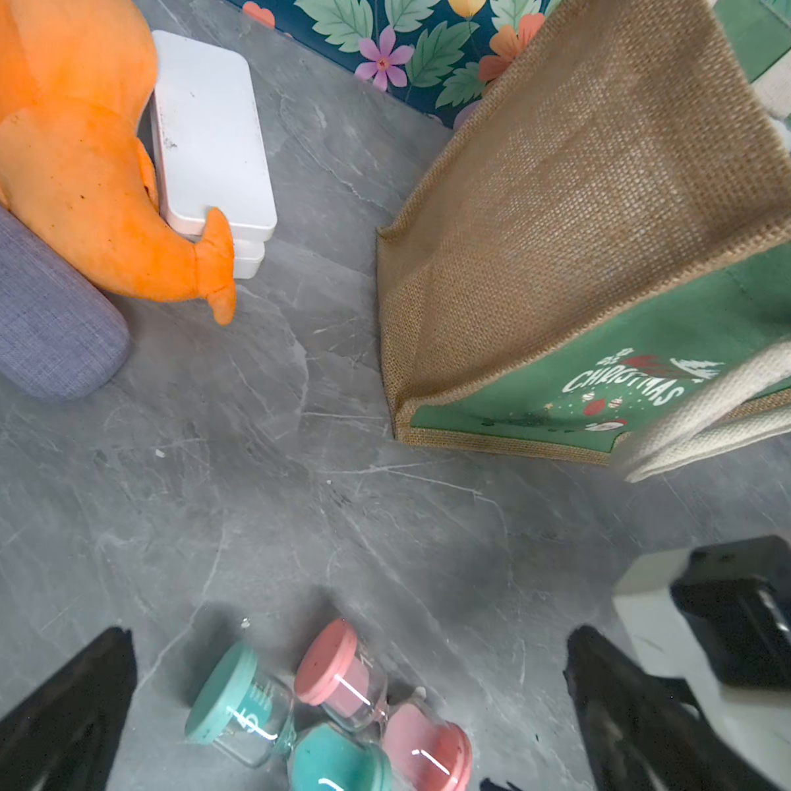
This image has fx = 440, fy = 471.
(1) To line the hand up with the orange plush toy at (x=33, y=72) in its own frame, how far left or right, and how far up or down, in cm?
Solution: left by 15.9 cm and up by 12.4 cm
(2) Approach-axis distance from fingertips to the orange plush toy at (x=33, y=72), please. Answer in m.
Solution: 0.199 m
